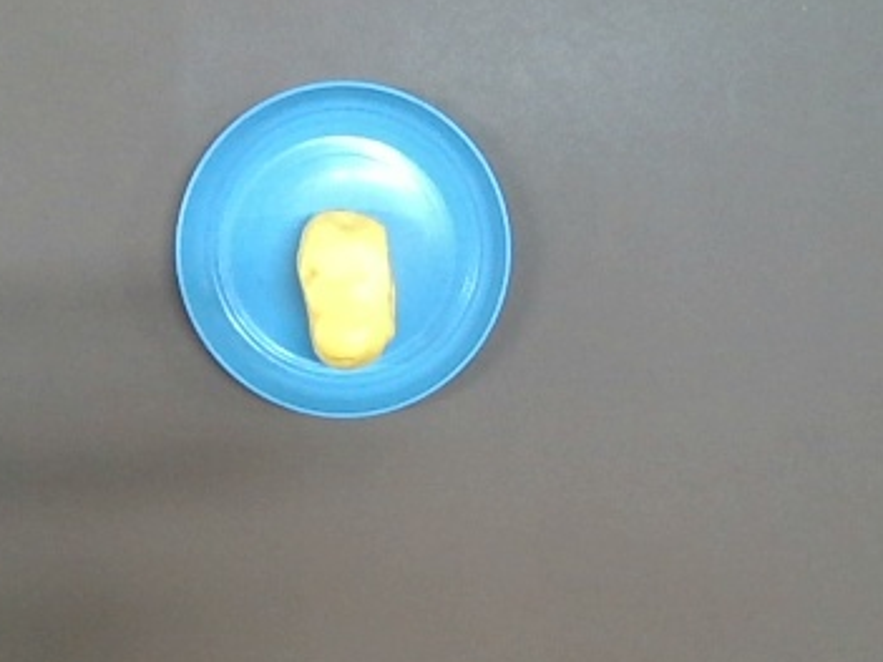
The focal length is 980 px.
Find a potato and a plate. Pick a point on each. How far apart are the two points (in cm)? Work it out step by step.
Potato: pixel (345, 285), depth ≈ 54.7 cm
Plate: pixel (240, 242), depth ≈ 58.6 cm
Offset across the image ≈ 7.1 cm
Depth offset = 58.6 − 54.7 = 3.9 cm
Straight-line distance = √(offset across the image² + depth offset²) = √(7.1² + 3.9²) = 8.1 cm
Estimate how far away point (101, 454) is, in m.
0.622
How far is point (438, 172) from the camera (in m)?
0.573
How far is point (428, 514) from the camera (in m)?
0.635
